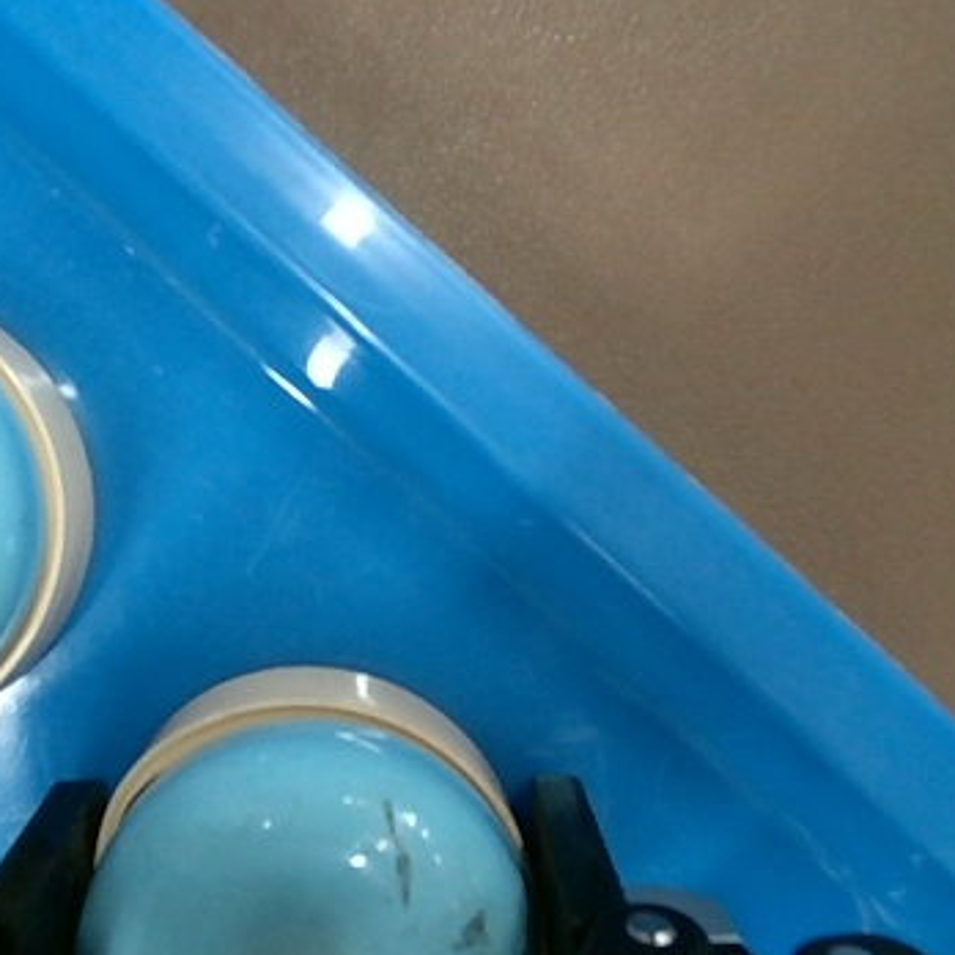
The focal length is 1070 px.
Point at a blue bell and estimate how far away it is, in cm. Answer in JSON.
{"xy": [311, 898], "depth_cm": 11.9}
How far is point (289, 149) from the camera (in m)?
0.127
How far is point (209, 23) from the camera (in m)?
0.157
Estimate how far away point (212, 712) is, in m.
0.146
